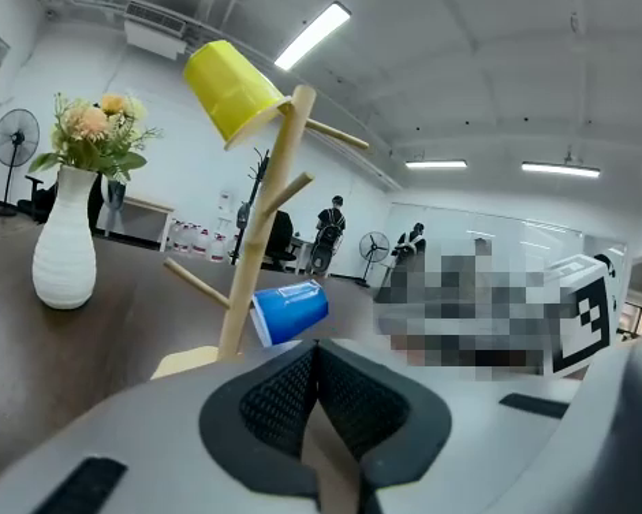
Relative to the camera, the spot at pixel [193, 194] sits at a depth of 2.68 meters.
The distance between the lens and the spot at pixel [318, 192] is 4.01 meters.
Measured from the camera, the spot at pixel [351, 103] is 3.48 meters away.
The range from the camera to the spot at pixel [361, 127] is 4.06 meters.
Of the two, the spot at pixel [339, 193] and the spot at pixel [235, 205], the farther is the spot at pixel [339, 193].
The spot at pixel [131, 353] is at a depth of 0.19 meters.
